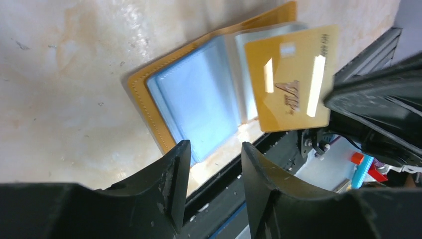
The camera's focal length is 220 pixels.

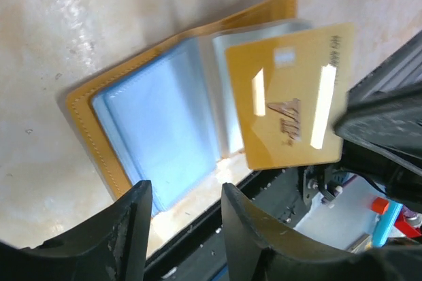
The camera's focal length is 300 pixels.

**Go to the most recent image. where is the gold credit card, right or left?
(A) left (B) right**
(B)

